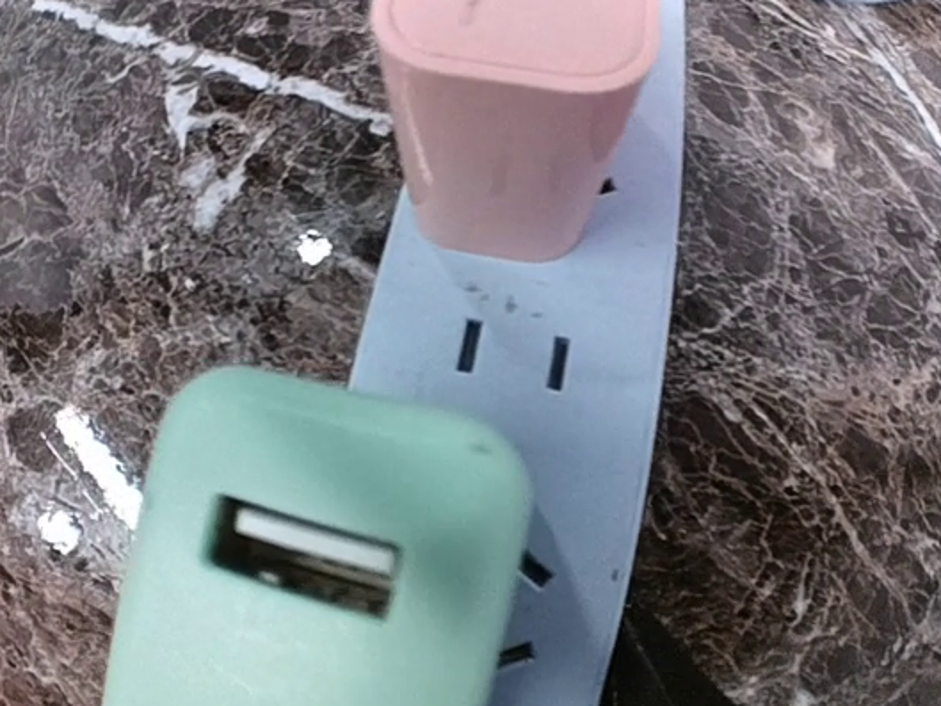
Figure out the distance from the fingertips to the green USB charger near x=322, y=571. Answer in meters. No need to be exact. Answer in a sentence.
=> The green USB charger near x=322, y=571 is located 0.05 m from the end effector's fingertips.
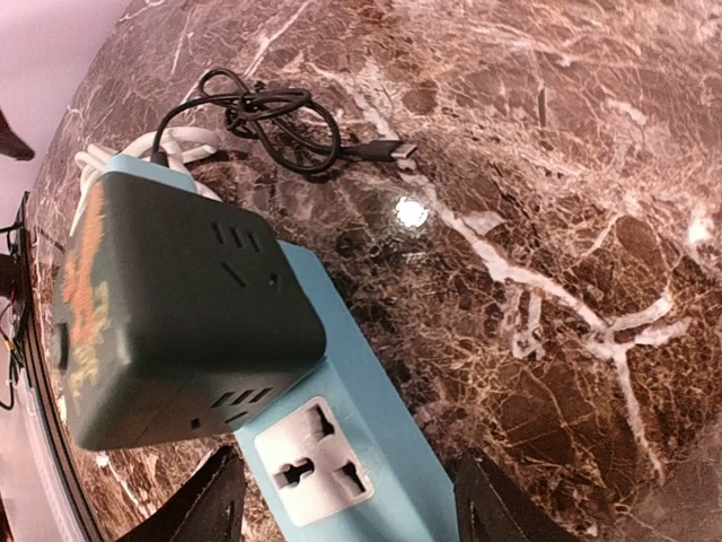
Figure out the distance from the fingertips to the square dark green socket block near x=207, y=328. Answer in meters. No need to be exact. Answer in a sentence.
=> The square dark green socket block near x=207, y=328 is located 0.05 m from the end effector's fingertips.
